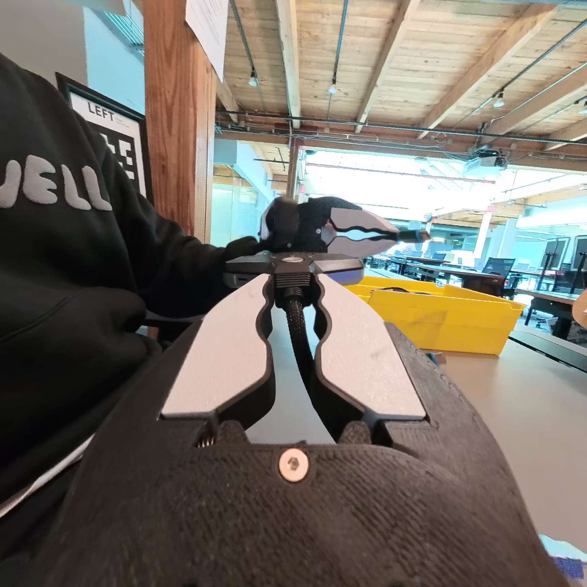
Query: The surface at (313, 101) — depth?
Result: Roughly 4512 mm.
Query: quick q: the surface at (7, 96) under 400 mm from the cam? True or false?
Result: True
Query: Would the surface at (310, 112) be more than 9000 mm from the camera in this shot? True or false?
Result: False
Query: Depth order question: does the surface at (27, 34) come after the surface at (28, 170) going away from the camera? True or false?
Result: True
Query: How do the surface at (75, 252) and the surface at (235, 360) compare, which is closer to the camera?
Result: The surface at (235, 360) is closest.
